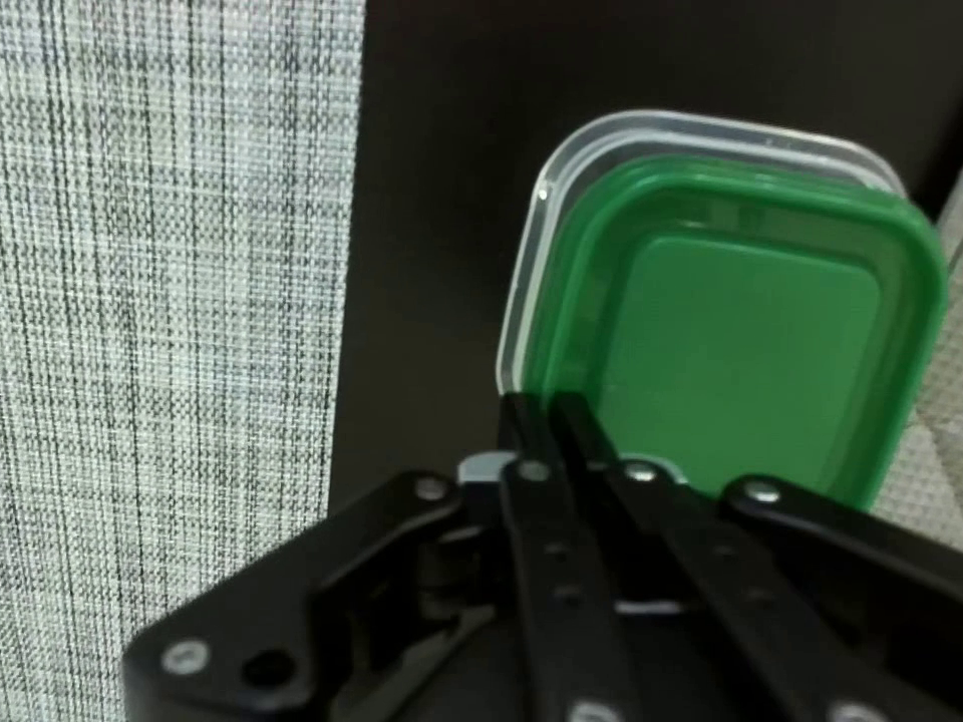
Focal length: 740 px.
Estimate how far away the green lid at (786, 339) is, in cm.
16.5
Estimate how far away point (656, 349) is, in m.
0.16
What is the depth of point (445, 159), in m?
0.20
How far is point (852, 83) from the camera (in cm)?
18.8
